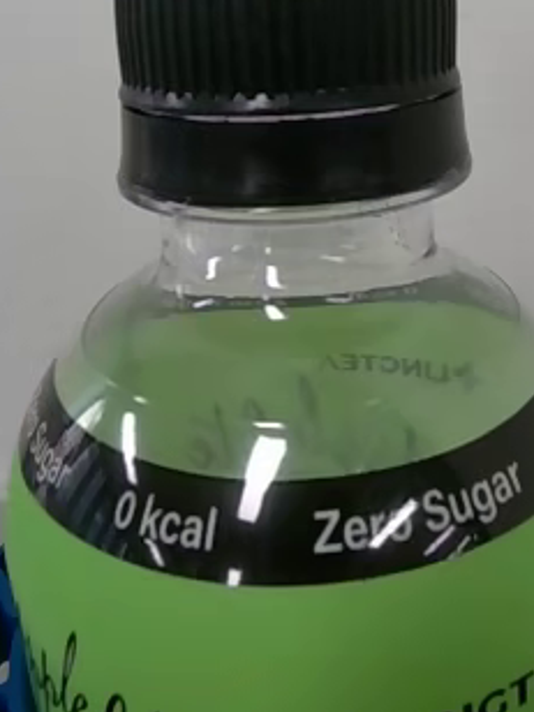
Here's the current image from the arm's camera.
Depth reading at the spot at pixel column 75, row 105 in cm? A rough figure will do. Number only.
28

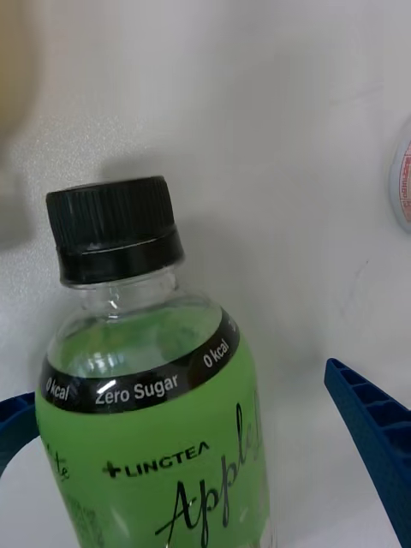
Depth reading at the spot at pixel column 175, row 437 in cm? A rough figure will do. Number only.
7

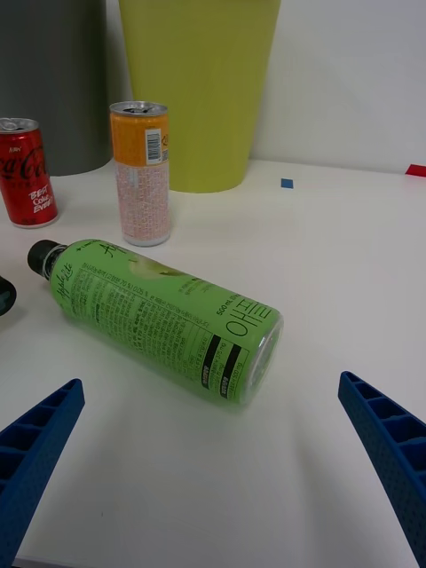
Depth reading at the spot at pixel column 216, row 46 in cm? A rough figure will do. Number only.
38

